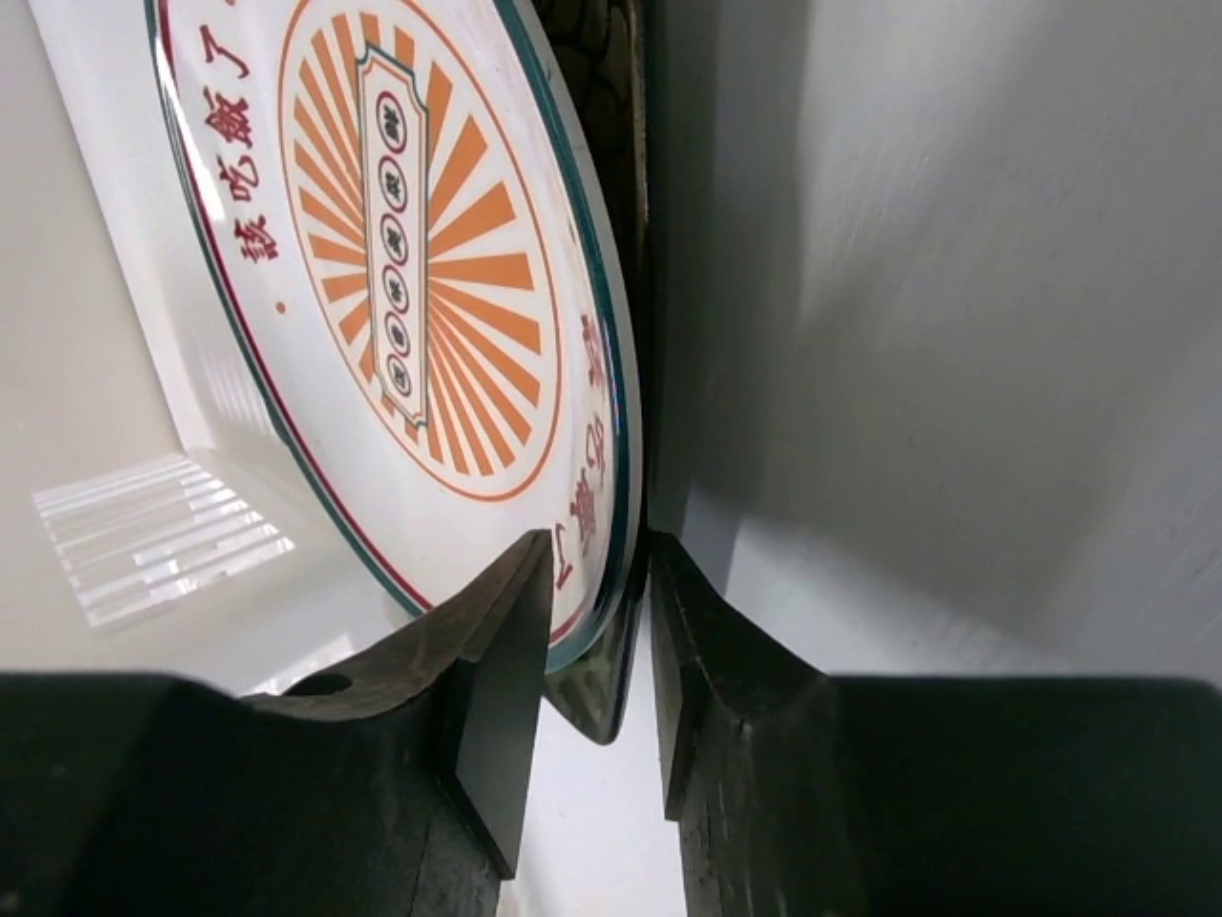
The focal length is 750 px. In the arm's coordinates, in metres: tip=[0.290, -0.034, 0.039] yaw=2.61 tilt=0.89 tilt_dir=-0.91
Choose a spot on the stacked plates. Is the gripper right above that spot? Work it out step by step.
Stacked plates: at (506, 287)
Spot straight below the gripper: (598, 549)
Offset right in the picture ≈ -0.040 m
Offset up in the picture ≈ 0.041 m
Picture right, in the arm's axes = (cos(yaw), sin(yaw)) = (cos(2.61), sin(2.61)) = (-0.862, 0.507)
Picture up, in the arm's axes = (-sin(yaw), cos(yaw)) = (-0.507, -0.862)
Move = offset right × picture right + offset up × picture up = -0.040 × (-0.862, 0.507) + 0.041 × (-0.507, -0.862) = (0.014, -0.056) m
New position = tip + move = (0.290, -0.034) + (0.014, -0.056) = (0.304, -0.090) m
Distance to move = √(0.014² + (-0.056)²) = 0.058 m
Lined up (within 0.02 m)? 0.058 ≥ 0.02, so no
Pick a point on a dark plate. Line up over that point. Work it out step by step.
Dark plate: at (625, 631)
Spot straight below the gripper: (598, 549)
Offset right in the picture ≈ 0.006 m
Offset up in the picture ≈ -0.020 m
Picture right, in the arm's axes = (cos(yaw), sin(yaw)) = (cos(2.61), sin(2.61)) = (-0.862, 0.507)
Picture up, in the arm's axes = (-sin(yaw), cos(yaw)) = (-0.507, -0.862)
Move = offset right × picture right + offset up × picture up = 0.006 × (-0.862, 0.507) + (-0.020) × (-0.507, -0.862) = (0.005, 0.020) m
New position = tip + move = (0.290, -0.034) + (0.005, 0.020) = (0.295, -0.014) m
Distance to move = √(0.005² + 0.020²) = 0.021 m
Lined up before the move (within 0.02 m)? 0.021 ≥ 0.02, so no
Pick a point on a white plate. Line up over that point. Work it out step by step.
White plate: at (401, 249)
Spot straight below the gripper: (598, 549)
Offset right in the picture ≈ -0.084 m
Offset up in the picture ≈ 0.039 m
Picture right, in the arm's axes = (cos(yaw), sin(yaw)) = (cos(2.61), sin(2.61)) = (-0.862, 0.507)
Picture up, in the arm's axes = (-sin(yaw), cos(yaw)) = (-0.507, -0.862)
Move = offset right × picture right + offset up × picture up = -0.084 × (-0.862, 0.507) + 0.039 × (-0.507, -0.862) = (0.053, -0.076) m
New position = tip + move = (0.290, -0.034) + (0.053, -0.076) = (0.343, -0.110) m
Distance to move = √(0.053² + (-0.076)²) = 0.093 m
Lined up before the move (within 0.02 m)? 0.093 ≥ 0.02, so no
